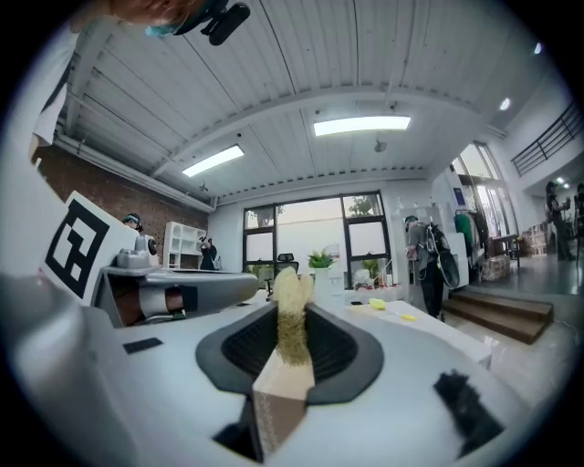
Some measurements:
What's the depth of point <372, 235> in this frame?
Answer: The camera is 2.9 m from point <372, 235>.
Estimate the depth separation of point <265, 156> relative to point <380, 150>.
Answer: About 0.7 m further away.
how far apart point <241, 168> and point <186, 162>
Answer: Straight line: 1.1 m.
For point <197, 190> and point <241, 168>, whose distance to the camera is larger?
Answer: Point <197, 190> lies farther out.
Point <372, 235> to point <380, 150>, how far?
Answer: About 1.9 m, straight-line.
Given 4.8 m, is point <221, 181> nearer the camera than that?
Answer: yes
I want to know how far point <186, 162> is from the camera.
Answer: I'd estimate 2.1 m.
